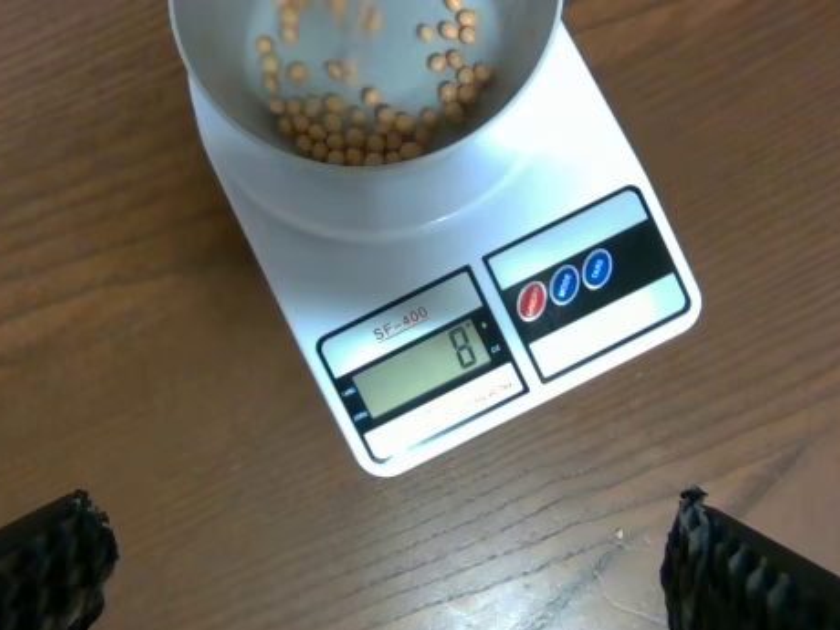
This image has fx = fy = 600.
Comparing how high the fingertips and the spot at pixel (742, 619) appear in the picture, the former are higher.
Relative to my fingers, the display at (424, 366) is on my right.
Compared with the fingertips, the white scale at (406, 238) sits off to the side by 0.6 centimeters right.
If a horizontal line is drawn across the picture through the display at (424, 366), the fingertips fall below it.
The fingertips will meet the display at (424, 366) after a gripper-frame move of 1.3 centimeters right, 4.3 centimeters down and 13.1 centimeters forward.
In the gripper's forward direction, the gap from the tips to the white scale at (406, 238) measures 15.2 centimeters.
